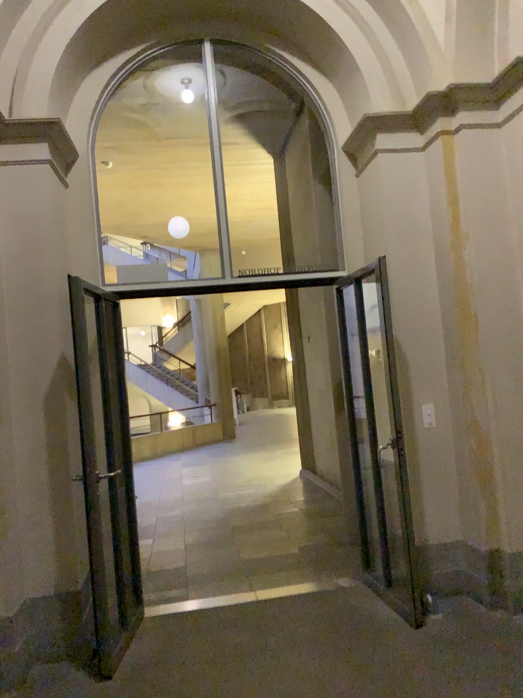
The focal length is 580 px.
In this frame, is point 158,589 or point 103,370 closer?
point 103,370

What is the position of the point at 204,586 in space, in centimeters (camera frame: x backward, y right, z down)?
(-410, -40, 172)

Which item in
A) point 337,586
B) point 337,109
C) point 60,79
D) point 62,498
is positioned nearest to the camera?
point 62,498

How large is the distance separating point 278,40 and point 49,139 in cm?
188

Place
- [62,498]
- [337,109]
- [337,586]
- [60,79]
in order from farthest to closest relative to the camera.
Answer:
[337,109] → [337,586] → [60,79] → [62,498]

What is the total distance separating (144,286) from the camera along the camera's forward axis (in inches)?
159

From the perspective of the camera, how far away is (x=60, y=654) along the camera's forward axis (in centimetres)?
322

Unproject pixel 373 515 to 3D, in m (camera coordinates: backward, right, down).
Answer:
(-3.95, 0.77, 1.18)

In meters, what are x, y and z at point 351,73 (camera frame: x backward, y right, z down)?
(-3.91, 0.61, -1.80)

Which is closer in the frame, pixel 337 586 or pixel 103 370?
pixel 103 370

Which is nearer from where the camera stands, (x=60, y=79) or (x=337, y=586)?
(x=60, y=79)

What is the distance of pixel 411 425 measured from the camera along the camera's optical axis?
3555 mm

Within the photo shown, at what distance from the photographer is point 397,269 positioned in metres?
3.80

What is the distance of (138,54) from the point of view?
163 inches

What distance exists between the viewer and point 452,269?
362 cm

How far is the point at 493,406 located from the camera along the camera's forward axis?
11.3 feet

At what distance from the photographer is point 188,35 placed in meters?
4.25

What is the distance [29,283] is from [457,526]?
301 centimetres

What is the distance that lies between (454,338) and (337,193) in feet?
5.34

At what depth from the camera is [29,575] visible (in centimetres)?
320

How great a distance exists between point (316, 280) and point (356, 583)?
2057 mm

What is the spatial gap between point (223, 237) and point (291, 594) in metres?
2.46

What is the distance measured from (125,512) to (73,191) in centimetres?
209
